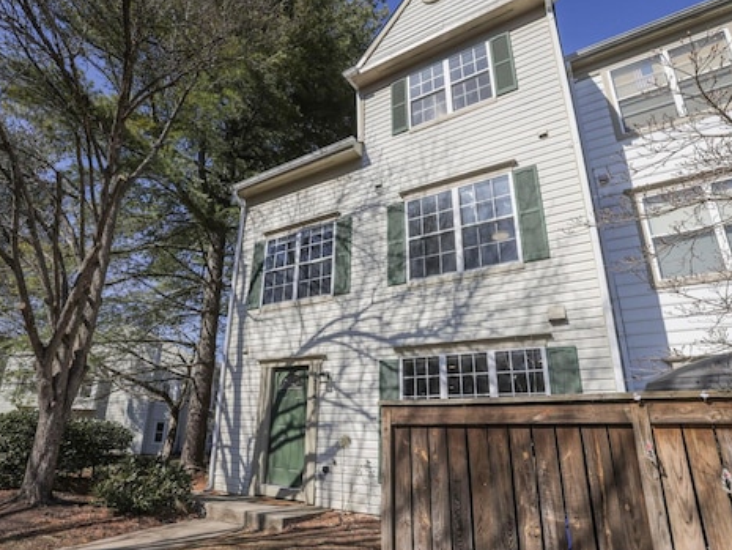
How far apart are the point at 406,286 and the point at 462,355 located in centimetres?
161

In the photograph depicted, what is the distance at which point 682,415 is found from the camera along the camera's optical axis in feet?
8.63

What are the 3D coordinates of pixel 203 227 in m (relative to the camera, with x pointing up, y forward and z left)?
(1.29, 11.46, 4.48)

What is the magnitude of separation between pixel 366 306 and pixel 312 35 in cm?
796

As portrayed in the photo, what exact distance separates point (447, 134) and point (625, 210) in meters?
3.37

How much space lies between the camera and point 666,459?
2.60 meters

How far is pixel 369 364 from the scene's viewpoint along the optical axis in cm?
774

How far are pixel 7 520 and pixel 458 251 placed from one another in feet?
25.5

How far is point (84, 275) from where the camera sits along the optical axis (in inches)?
261

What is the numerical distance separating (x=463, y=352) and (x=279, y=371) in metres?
3.92

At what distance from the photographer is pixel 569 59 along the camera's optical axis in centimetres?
824

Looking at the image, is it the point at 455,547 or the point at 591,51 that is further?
the point at 591,51

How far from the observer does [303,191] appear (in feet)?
32.7

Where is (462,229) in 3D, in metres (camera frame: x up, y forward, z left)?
(0.80, 7.73, -1.68)

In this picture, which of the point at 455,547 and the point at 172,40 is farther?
the point at 172,40

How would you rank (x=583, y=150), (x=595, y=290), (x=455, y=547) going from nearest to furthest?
1. (x=455, y=547)
2. (x=595, y=290)
3. (x=583, y=150)

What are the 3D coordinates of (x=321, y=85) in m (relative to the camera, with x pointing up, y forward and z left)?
(5.36, 12.14, 1.29)

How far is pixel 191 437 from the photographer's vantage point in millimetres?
11118

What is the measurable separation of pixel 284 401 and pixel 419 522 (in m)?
5.86

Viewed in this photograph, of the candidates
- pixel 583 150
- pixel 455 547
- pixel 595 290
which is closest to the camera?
pixel 455 547

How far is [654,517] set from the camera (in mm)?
2511

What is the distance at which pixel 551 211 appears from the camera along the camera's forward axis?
6.97 m

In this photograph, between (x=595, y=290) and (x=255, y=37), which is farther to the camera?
(x=255, y=37)
